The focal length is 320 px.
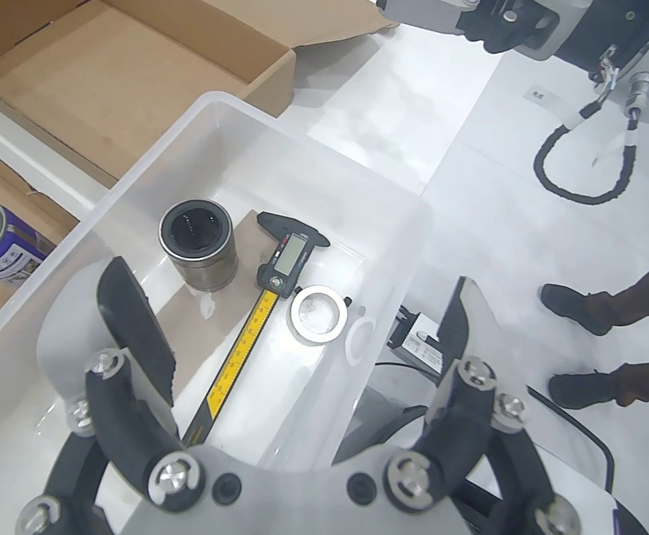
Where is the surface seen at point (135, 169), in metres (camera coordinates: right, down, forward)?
(-0.126, -0.066, 0.201)

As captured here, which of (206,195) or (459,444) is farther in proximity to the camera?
(206,195)

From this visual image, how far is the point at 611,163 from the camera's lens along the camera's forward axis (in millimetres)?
1594

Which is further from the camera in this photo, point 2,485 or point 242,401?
point 242,401

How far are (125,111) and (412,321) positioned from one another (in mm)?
917

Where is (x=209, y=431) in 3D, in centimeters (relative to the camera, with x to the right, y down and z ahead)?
(-8.7, 12.5, 23.7)

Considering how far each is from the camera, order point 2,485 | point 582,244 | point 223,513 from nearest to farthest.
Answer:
1. point 223,513
2. point 2,485
3. point 582,244

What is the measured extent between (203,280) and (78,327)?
167 millimetres

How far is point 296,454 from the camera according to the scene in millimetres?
213

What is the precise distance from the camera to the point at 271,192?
12.50 inches

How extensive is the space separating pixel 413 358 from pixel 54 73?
994 mm

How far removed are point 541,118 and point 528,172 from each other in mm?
407

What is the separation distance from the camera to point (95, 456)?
7.4cm

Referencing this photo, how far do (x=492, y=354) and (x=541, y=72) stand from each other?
2.329m

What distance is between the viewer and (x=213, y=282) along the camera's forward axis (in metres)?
0.256

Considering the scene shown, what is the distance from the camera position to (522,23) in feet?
0.583

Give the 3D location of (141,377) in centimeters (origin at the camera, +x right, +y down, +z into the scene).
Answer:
(-5.0, 3.0, 8.3)

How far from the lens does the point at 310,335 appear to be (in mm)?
267

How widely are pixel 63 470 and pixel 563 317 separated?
56.43 inches

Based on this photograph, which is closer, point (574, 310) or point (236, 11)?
point (236, 11)

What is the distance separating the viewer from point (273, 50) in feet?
1.055

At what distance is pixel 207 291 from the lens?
0.900 ft

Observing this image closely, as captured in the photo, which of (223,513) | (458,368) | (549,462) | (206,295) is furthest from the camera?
(549,462)
